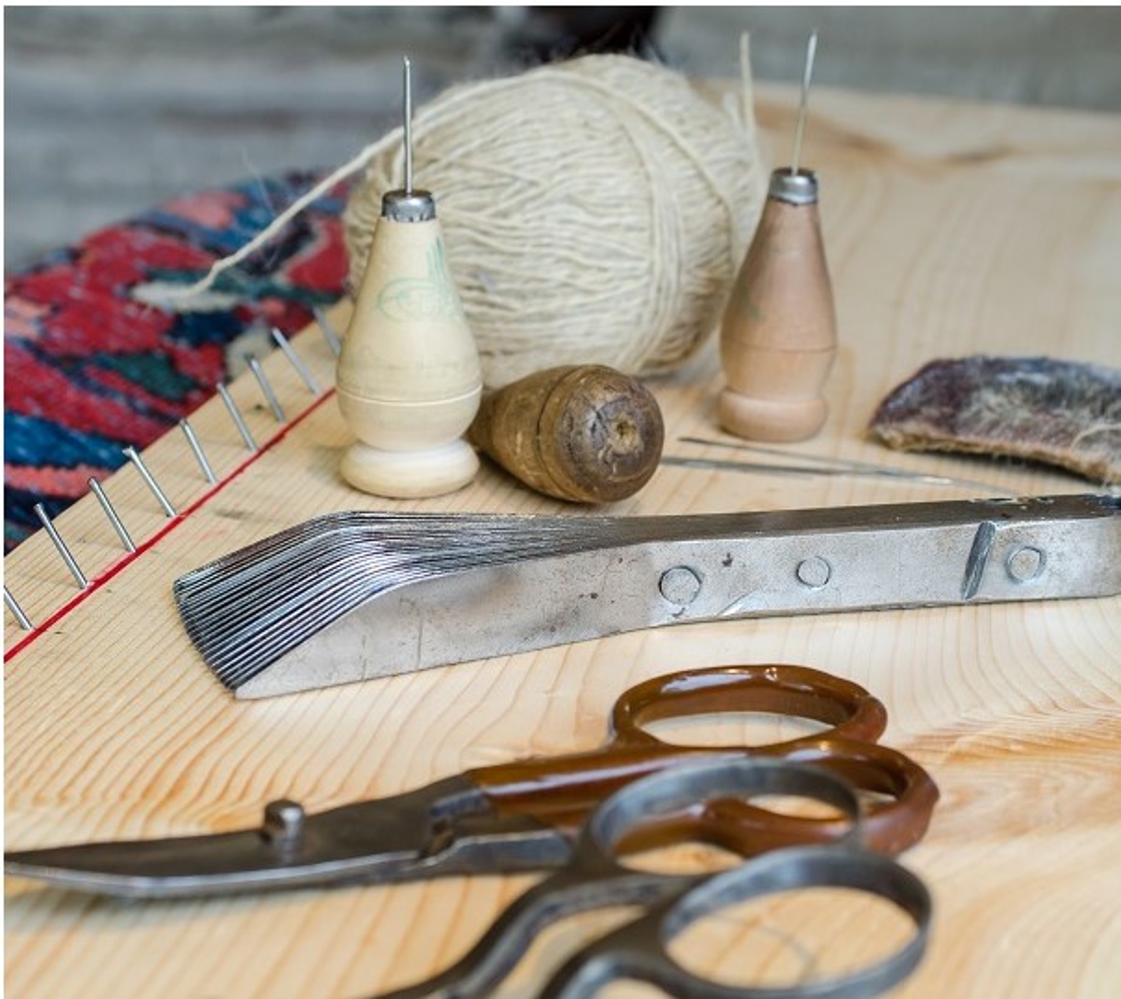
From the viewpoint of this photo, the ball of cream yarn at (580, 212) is 771 millimetres away.
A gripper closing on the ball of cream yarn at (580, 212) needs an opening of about 120 millimetres.
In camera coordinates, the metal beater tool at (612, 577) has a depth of 644 millimetres.
